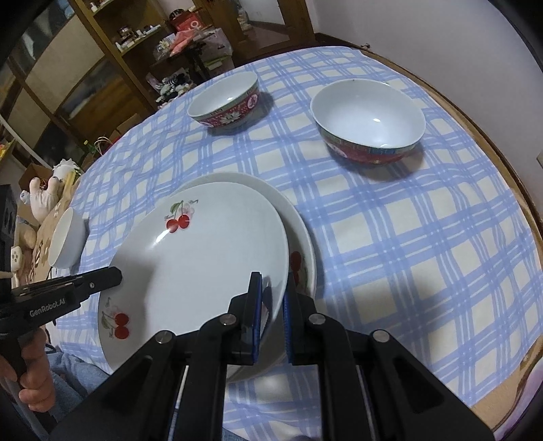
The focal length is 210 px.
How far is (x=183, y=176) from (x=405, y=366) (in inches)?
11.20

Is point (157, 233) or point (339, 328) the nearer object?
point (339, 328)

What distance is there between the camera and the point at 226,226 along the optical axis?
16.5 centimetres

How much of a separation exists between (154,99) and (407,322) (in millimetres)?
1653

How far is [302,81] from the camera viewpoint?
0.28 m

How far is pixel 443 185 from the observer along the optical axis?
0.15m

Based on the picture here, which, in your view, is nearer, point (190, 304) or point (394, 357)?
point (394, 357)

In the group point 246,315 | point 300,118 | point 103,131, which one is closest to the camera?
point 246,315

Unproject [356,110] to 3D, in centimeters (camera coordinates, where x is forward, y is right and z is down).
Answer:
(19.4, 9.6, -12.8)

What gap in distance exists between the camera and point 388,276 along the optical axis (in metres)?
0.14

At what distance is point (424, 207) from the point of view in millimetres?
152

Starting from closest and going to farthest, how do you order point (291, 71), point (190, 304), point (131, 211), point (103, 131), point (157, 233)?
1. point (190, 304)
2. point (157, 233)
3. point (131, 211)
4. point (291, 71)
5. point (103, 131)

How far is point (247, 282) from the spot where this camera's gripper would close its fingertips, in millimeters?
20

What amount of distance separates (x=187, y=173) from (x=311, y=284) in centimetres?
21.1

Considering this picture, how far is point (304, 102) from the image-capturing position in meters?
0.25

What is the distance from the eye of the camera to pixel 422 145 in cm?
18.1

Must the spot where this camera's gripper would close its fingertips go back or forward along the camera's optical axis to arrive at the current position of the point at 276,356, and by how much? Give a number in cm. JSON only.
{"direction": "back", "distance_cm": 2.4}

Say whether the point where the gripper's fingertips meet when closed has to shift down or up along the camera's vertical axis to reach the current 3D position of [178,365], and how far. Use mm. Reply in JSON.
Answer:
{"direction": "down", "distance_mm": 17}

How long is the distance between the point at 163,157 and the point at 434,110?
0.43m

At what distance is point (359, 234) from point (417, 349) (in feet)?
0.35

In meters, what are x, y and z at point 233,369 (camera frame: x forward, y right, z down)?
(0.092, -0.020, 0.078)

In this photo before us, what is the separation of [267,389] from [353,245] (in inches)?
5.47

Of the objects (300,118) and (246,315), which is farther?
(300,118)

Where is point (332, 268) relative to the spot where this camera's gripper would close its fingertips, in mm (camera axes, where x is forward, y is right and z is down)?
(25, 46, -3)

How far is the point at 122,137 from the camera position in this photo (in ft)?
1.44

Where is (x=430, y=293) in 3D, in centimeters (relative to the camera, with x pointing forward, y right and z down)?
(12.1, 12.4, 5.3)

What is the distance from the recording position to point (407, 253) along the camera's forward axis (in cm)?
14.0
